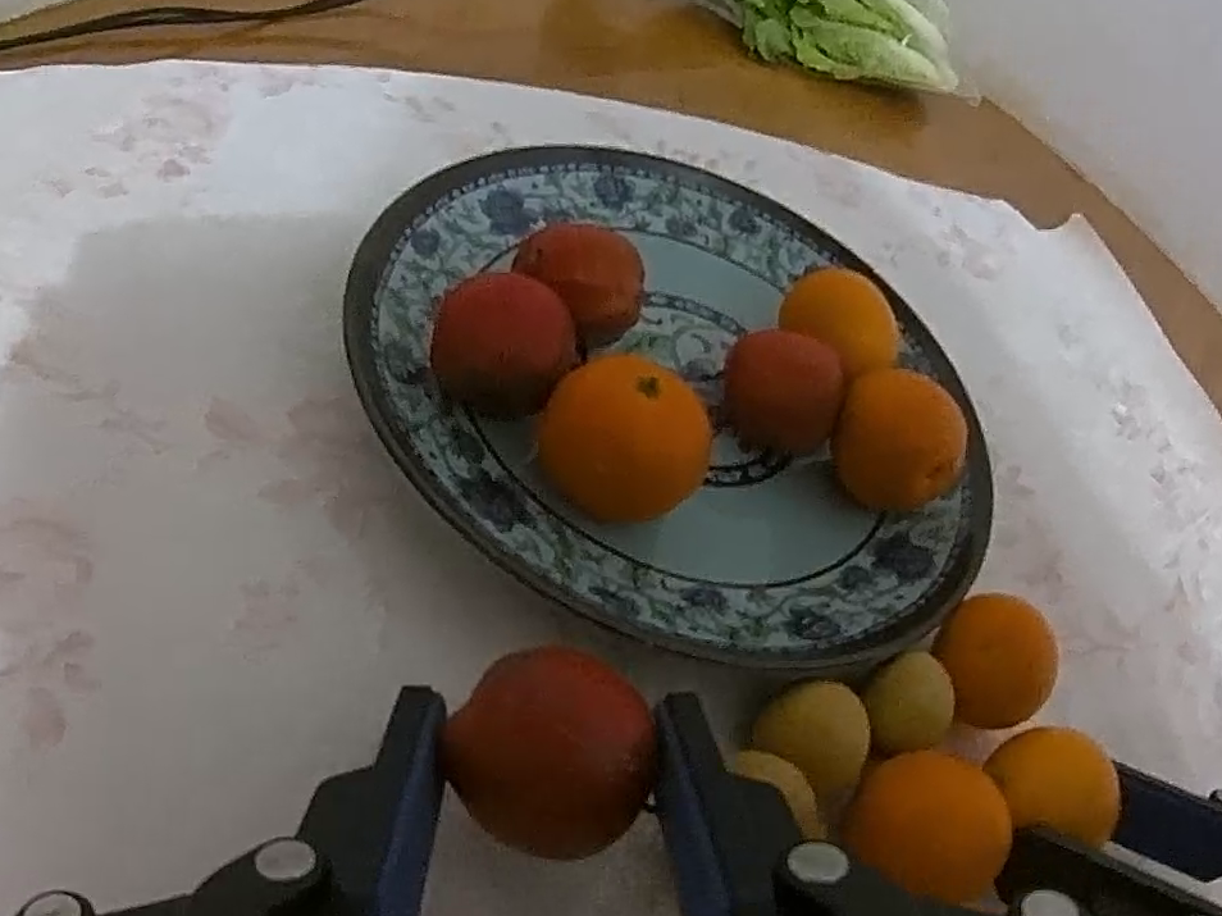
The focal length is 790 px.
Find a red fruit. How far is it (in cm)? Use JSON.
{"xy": [548, 753], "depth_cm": 10.5}
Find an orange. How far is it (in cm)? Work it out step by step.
Position in the image: (627, 441)
Edge pixels: (564, 378), (684, 499)
Span in pixels = √((684 − 564)² + (499 − 378)²) = 170 px
True span ≈ 3.4 cm
Distance from the camera = focal length × true span / span in pixels = 790 × 3.4 / 170 = 15.8 cm
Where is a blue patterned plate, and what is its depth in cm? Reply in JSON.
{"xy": [769, 568], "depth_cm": 17.3}
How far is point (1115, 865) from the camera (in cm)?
11.0
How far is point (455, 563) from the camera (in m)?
0.16
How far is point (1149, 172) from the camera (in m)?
0.46
